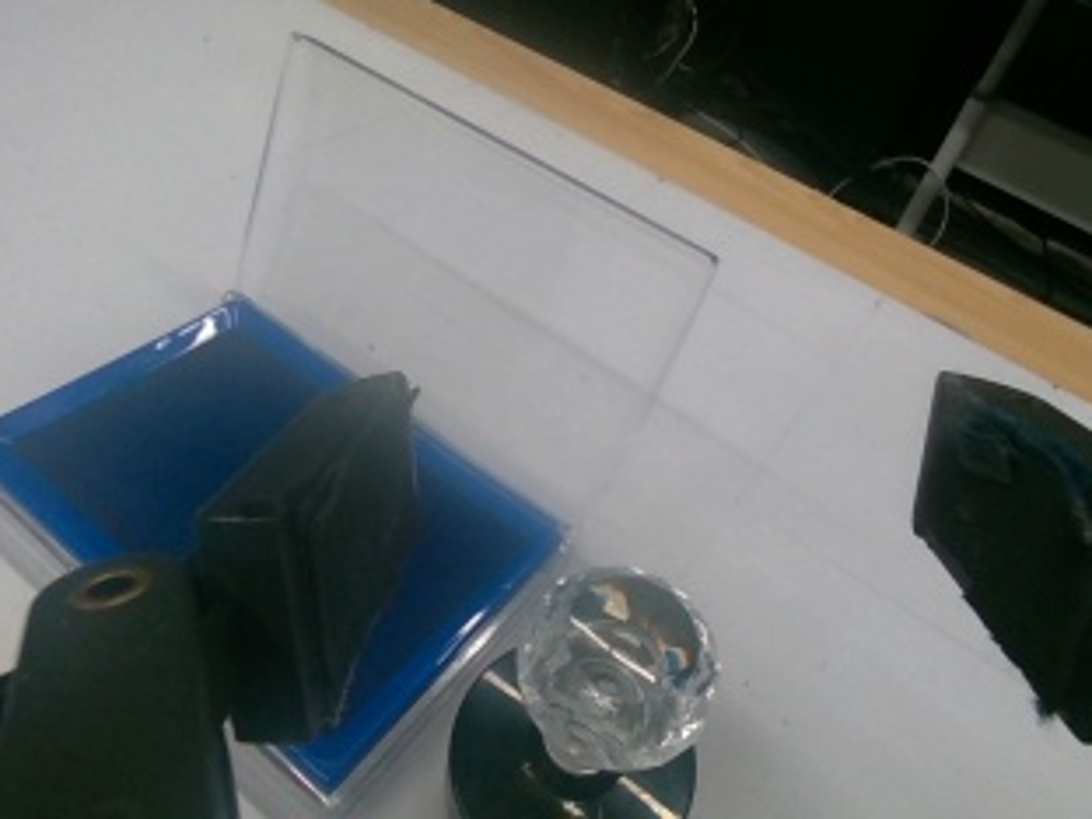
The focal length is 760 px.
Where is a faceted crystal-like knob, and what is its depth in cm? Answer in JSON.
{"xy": [617, 659], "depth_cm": 12.5}
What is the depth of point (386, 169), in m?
0.21
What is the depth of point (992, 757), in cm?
20.1
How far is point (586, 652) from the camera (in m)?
0.13
